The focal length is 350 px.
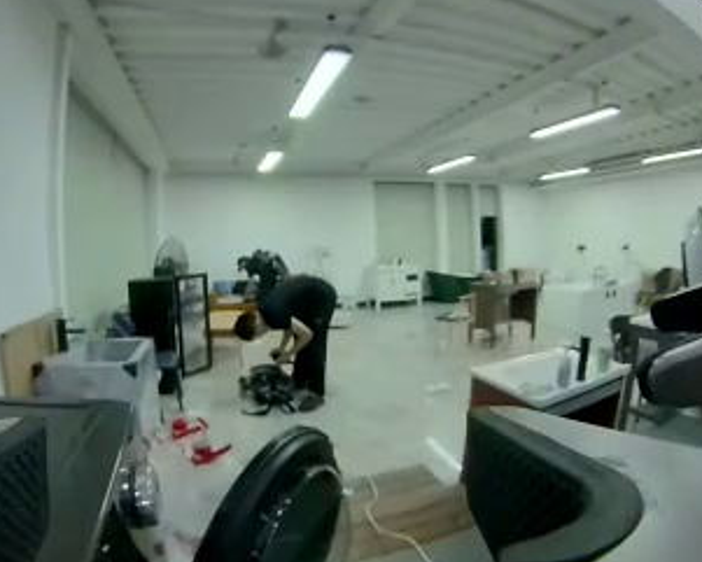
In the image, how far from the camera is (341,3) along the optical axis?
1.949 metres

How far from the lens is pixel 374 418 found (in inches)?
104.25

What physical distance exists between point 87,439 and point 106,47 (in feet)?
9.274

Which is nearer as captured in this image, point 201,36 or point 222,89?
point 201,36

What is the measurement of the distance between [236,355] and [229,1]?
3.524 meters

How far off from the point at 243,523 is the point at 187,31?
9.206 ft

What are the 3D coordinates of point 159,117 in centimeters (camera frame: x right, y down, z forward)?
(-217.1, -193.4, 343.2)

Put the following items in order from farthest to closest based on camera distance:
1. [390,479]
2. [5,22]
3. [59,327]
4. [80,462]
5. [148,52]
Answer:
1. [148,52]
2. [390,479]
3. [59,327]
4. [5,22]
5. [80,462]

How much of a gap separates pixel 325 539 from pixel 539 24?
328.7 centimetres

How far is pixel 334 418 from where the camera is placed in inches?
103.21

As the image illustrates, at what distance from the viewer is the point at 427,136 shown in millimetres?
4697

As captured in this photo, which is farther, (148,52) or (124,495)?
(148,52)

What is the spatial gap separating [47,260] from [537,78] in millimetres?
4238

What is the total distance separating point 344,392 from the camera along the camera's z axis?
314.1cm

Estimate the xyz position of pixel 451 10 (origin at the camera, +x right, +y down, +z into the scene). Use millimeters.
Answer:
(798, -1839, 2109)

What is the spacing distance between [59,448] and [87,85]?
3061 mm

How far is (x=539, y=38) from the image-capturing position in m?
2.476

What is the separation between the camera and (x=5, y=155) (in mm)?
967

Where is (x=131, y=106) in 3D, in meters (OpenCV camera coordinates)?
(-2.103, -1.753, 2.766)

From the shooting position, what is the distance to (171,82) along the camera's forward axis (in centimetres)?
267.6

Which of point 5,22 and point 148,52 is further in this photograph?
point 148,52

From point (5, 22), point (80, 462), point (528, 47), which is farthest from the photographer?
point (528, 47)

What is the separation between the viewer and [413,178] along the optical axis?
18.194 ft
